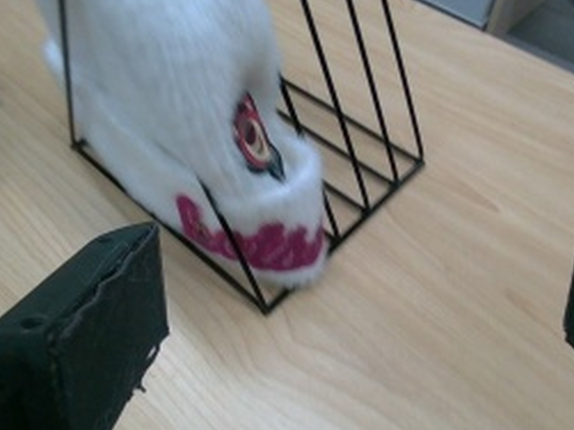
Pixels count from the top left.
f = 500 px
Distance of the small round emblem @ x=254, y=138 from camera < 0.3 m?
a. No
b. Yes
b. Yes
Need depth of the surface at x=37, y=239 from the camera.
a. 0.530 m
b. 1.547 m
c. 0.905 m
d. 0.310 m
d. 0.310 m
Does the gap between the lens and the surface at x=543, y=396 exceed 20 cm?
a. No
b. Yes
b. Yes
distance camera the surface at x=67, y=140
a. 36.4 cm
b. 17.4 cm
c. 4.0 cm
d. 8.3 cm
a. 36.4 cm
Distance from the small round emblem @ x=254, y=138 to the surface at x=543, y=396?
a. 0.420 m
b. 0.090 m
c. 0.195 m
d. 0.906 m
c. 0.195 m
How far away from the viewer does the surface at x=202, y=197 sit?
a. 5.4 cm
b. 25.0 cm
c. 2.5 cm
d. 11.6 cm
b. 25.0 cm
